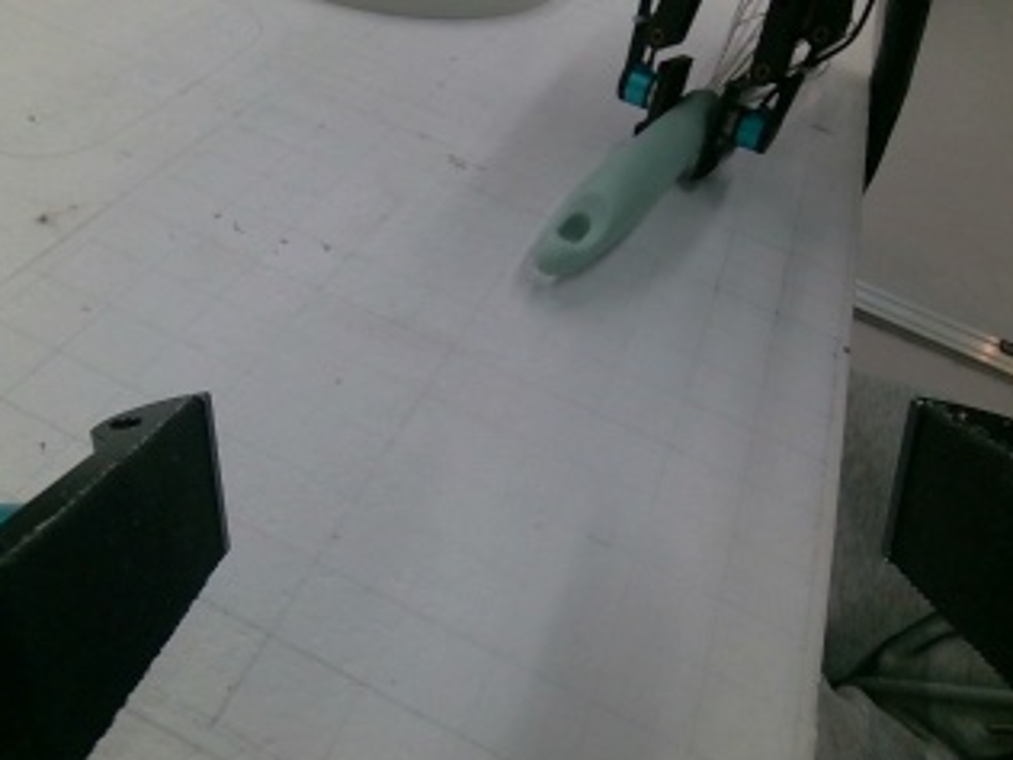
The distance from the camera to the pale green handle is 0.251 m.
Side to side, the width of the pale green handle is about 0.023 m.
